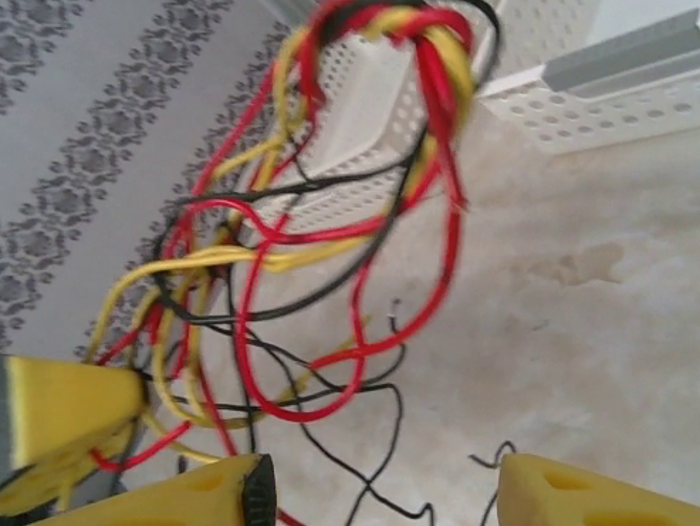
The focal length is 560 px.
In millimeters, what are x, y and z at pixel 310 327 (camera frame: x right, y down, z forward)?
(-35, 58, 508)

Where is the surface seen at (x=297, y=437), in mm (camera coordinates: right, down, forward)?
(-40, 135, 436)

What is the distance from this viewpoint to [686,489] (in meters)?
0.216

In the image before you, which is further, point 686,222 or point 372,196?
point 372,196

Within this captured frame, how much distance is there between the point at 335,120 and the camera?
71.1 cm

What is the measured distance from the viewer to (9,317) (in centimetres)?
65.1

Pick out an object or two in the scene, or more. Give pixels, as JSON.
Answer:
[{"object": "cables", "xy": [313, 208]}]

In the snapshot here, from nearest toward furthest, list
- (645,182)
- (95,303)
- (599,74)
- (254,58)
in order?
1. (599,74)
2. (645,182)
3. (95,303)
4. (254,58)

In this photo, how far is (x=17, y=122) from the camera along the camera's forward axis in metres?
0.660

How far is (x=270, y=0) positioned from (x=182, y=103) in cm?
21.3

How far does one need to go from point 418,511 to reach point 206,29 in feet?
2.319

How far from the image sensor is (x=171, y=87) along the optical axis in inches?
29.91

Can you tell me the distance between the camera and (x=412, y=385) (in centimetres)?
36.8

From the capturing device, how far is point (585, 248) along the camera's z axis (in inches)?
12.50

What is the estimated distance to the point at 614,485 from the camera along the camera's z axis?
0.245ft

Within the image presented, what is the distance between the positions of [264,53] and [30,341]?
502 mm

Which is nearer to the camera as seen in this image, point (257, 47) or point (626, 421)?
point (626, 421)

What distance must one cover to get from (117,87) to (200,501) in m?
0.747
